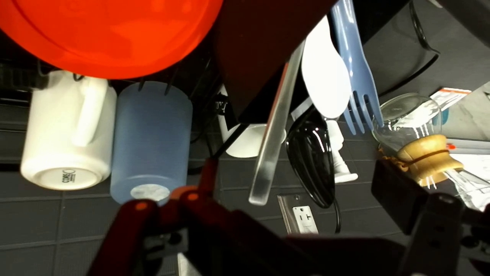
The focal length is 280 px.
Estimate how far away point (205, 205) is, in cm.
10.7
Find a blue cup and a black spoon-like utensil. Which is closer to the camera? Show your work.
Blue cup: pixel (151, 138), depth: about 27.4 cm
Black spoon-like utensil: pixel (311, 160), depth: about 21.0 cm
Comparison: 21.0 < 27.4
Answer: black spoon-like utensil
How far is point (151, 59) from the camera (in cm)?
23.5
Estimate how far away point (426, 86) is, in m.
0.560
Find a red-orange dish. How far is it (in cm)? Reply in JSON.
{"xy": [111, 34], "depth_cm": 20.9}
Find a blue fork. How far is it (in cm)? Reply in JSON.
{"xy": [357, 69], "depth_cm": 19.3}
